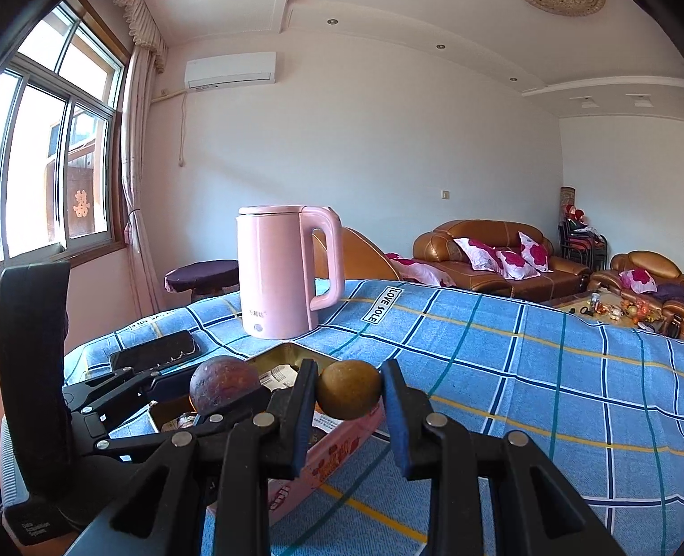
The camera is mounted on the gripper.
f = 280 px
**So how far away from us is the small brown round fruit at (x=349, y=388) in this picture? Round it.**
0.1 m

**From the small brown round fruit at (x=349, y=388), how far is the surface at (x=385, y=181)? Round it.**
2.6 m

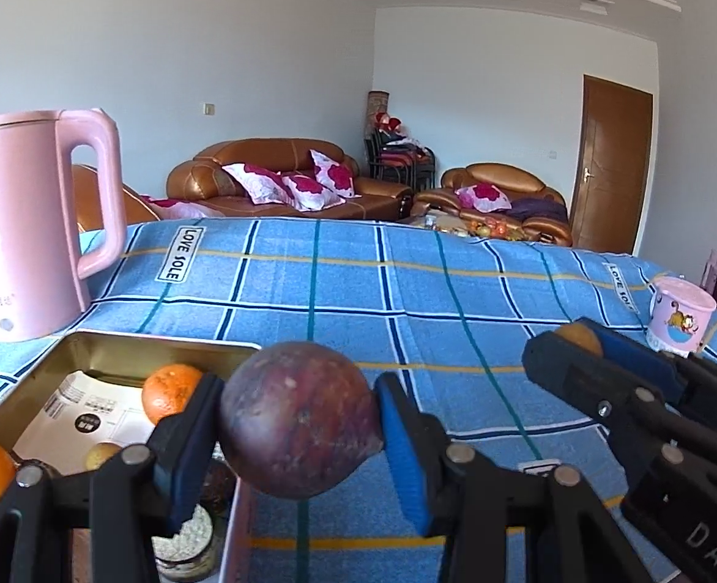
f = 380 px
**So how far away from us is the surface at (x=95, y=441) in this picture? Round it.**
0.2 m

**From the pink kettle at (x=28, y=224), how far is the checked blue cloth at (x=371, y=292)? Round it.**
0.3 m

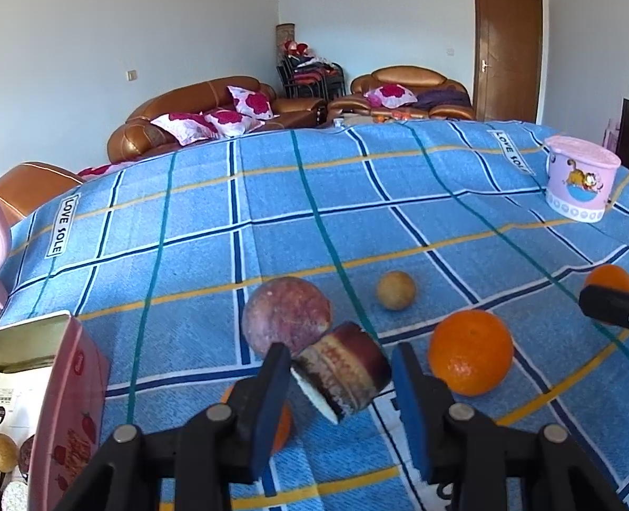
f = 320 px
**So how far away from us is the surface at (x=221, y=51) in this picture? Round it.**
2.9 m

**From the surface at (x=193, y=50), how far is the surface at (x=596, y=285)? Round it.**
3.5 m

